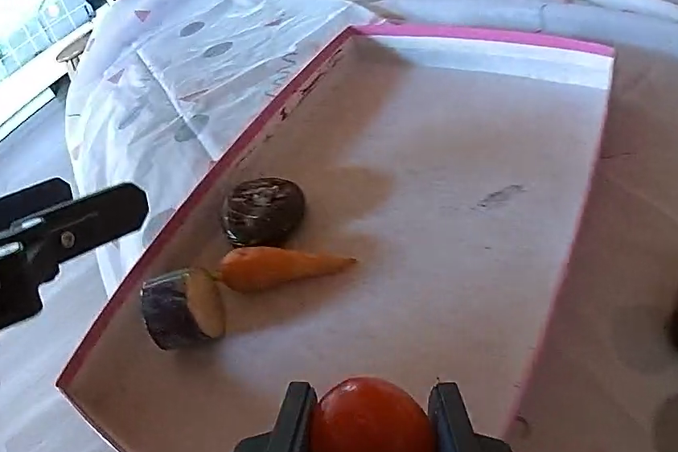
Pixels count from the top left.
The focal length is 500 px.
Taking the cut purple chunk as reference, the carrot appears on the right side in the photo.
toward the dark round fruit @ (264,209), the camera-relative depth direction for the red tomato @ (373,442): farther
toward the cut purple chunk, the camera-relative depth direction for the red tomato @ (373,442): farther
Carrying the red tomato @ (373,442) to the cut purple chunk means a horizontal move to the left in the frame.
